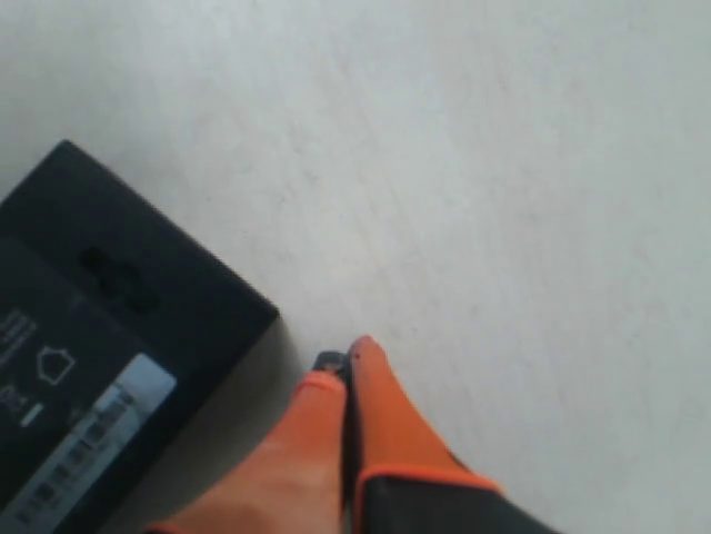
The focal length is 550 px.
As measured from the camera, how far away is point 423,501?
65mm

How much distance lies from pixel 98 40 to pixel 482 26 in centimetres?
9.1

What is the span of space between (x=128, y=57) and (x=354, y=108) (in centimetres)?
5.2

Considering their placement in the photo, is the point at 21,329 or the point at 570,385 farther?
the point at 570,385

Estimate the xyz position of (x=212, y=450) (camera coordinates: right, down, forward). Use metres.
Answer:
(-0.031, 0.044, 0.119)

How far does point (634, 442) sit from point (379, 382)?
0.075 metres

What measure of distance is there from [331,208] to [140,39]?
0.189 feet

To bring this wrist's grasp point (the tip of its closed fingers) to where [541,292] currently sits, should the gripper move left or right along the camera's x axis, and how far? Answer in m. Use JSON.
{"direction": "right", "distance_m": 0.046}

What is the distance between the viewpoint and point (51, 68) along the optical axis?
0.122 metres

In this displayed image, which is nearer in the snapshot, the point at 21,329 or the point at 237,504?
the point at 237,504

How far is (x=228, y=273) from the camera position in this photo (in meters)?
0.103

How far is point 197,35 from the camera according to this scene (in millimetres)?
127

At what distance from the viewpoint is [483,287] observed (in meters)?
0.131

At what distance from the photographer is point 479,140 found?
134mm

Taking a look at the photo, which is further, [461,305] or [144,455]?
[461,305]

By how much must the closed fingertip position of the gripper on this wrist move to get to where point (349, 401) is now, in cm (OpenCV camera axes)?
(0.0, -0.5, -2.5)

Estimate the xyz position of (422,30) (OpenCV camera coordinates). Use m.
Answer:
(0.017, -0.052, 0.134)

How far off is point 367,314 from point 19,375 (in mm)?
68

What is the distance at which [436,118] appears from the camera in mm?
133

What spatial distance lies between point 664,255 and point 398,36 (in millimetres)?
85

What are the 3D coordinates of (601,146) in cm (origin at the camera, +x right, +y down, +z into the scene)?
(6.2, -2.5, 13.8)

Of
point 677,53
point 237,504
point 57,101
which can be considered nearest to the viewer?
point 237,504

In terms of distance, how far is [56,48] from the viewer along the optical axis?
0.123 meters

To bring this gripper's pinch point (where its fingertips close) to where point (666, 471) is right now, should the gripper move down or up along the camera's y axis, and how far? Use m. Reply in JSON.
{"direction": "down", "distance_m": 0.022}

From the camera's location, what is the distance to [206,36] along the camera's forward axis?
0.127 m

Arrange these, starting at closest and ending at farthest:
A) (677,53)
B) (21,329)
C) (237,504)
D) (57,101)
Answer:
(237,504)
(21,329)
(57,101)
(677,53)

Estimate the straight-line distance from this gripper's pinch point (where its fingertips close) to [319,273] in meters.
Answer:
0.027
